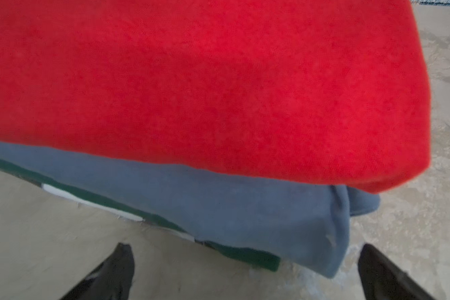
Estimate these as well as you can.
From the camera's perspective on the wrist, up or down to point at the folded bright red t-shirt @ (180,50)?

up

how much further forward from the jaw tips to the folded bright red t-shirt @ (180,50)

0.032 m

What is the lateral distance, with direction, from the gripper tips to the folded bright red t-shirt @ (180,50)?

left: 0.026 m

